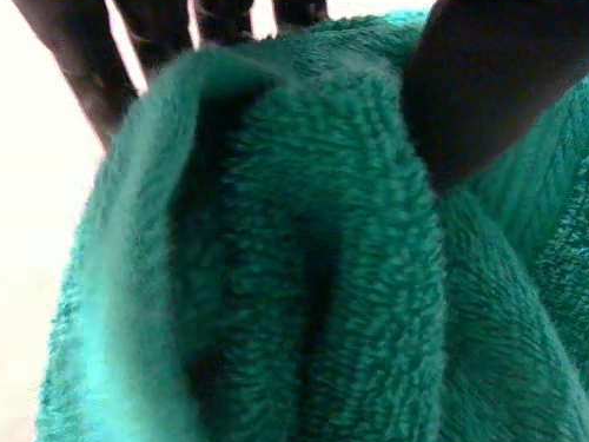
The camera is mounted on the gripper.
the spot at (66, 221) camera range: 57.4 centimeters.
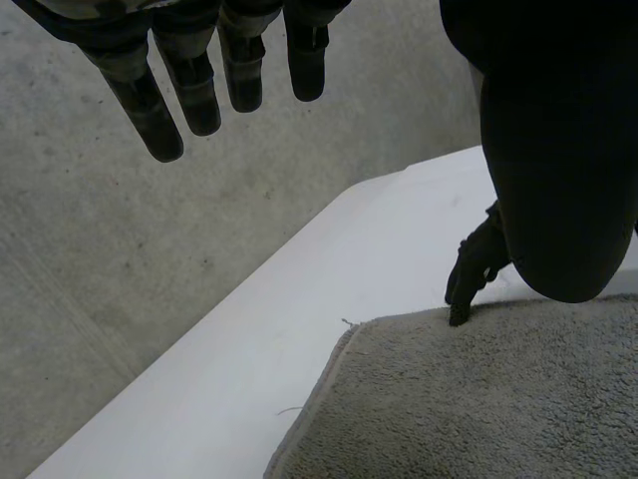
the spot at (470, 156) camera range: 71.7 centimeters.
